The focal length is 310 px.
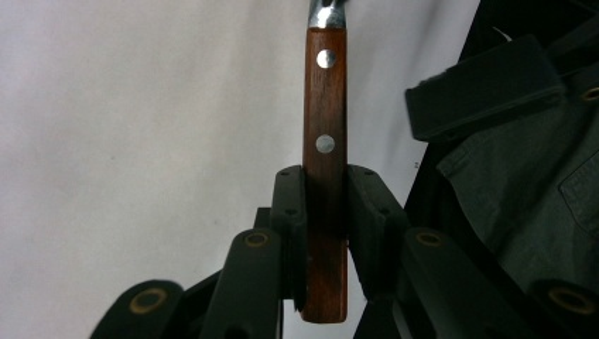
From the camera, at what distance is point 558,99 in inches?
3.28

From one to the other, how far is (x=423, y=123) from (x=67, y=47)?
0.515ft

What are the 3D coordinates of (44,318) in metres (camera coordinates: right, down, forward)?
(-0.120, 0.070, 0.143)

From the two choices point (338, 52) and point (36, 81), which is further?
point (36, 81)

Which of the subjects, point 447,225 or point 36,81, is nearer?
point 36,81

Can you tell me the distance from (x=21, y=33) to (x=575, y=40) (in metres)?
0.21

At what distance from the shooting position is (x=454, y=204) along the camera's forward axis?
0.721 feet

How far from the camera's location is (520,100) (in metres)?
0.09

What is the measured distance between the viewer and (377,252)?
68 mm

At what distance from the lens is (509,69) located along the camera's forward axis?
90mm

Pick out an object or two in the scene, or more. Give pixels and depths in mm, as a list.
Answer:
- fork (325,175): 90 mm

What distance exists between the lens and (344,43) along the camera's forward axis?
0.09m

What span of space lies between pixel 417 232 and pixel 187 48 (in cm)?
13.3

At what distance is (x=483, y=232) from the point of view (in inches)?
8.71

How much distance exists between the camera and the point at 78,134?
5.55 inches

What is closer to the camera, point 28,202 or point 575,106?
point 28,202

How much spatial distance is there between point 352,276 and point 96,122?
14.7 centimetres

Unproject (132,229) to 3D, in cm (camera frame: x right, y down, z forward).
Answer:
(-8.0, 2.9, 14.6)
